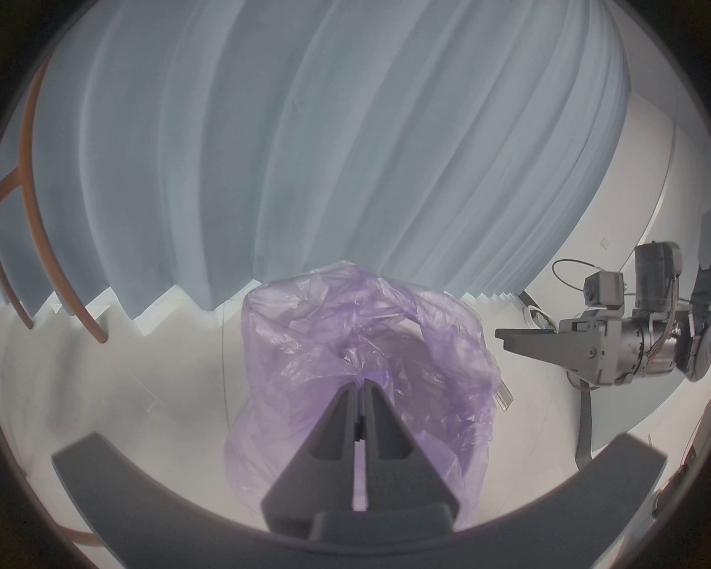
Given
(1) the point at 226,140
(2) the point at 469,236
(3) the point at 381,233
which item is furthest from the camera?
(2) the point at 469,236

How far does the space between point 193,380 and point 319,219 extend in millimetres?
390

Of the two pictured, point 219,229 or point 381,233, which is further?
point 381,233

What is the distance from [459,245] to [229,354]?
0.711 meters

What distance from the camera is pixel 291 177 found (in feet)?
0.976

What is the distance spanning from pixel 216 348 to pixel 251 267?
0.203m

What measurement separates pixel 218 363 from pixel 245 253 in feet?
0.780

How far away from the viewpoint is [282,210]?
0.337 meters

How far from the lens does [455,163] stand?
37.4 centimetres

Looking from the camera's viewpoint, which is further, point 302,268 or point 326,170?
point 302,268

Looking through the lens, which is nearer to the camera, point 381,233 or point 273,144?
point 273,144

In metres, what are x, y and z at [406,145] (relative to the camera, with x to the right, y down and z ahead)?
(0.096, -0.265, 0.307)

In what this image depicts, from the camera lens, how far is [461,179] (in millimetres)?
396

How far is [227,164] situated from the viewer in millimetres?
218

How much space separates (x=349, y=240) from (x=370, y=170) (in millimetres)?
165

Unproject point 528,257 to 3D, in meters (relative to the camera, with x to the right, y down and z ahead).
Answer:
(1.036, -0.166, 0.897)

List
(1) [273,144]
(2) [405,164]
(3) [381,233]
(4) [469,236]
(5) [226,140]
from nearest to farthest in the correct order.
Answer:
1. (5) [226,140]
2. (1) [273,144]
3. (2) [405,164]
4. (3) [381,233]
5. (4) [469,236]

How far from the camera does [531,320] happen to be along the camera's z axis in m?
1.071

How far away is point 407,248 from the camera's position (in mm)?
523

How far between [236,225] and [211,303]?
0.572 feet

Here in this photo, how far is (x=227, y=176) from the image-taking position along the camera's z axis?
0.765 ft

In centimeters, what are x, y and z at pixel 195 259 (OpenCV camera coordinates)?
(-27.3, -4.5, 26.8)

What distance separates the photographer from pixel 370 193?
36.9cm
